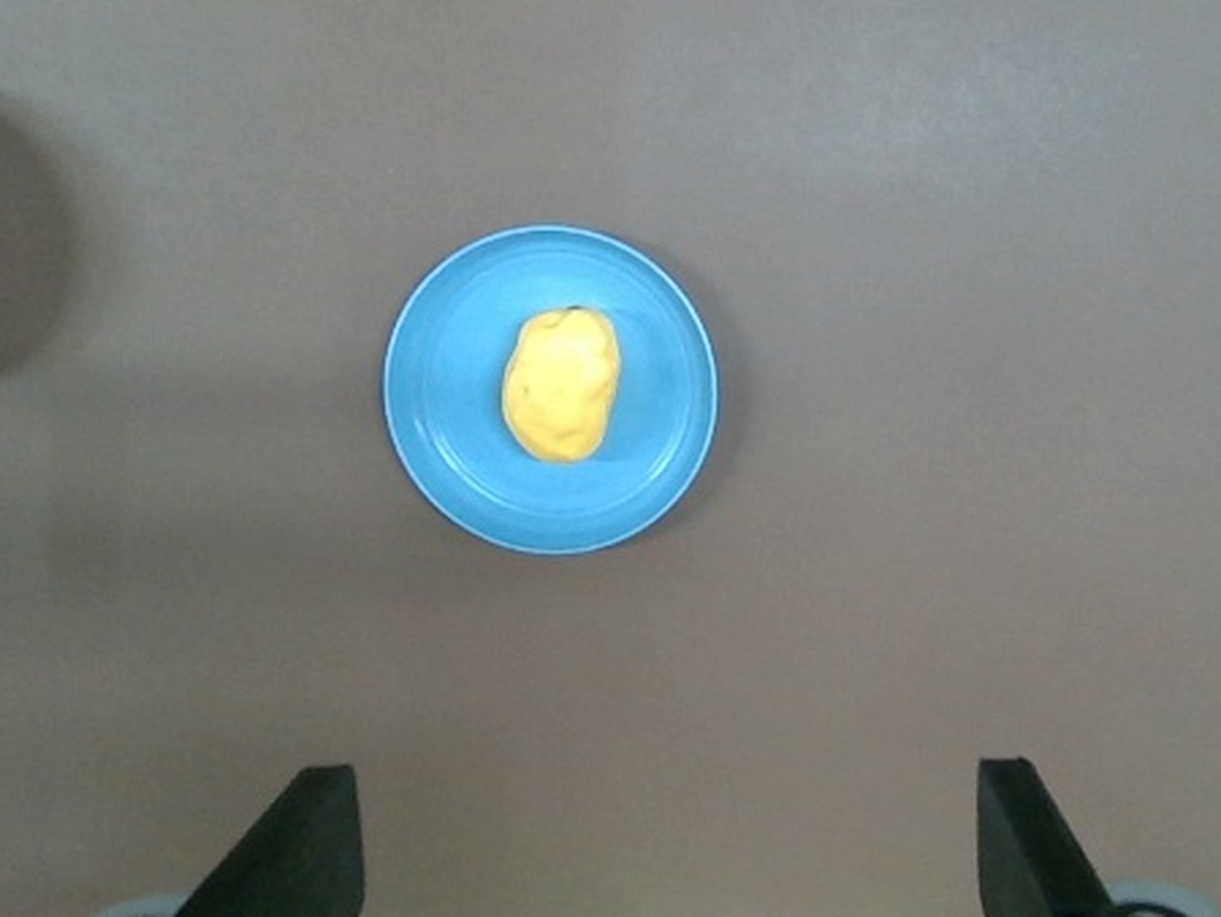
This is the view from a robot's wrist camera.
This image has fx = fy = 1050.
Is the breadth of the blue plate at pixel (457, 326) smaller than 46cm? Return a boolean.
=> True
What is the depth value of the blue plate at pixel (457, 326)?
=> ~62.9cm
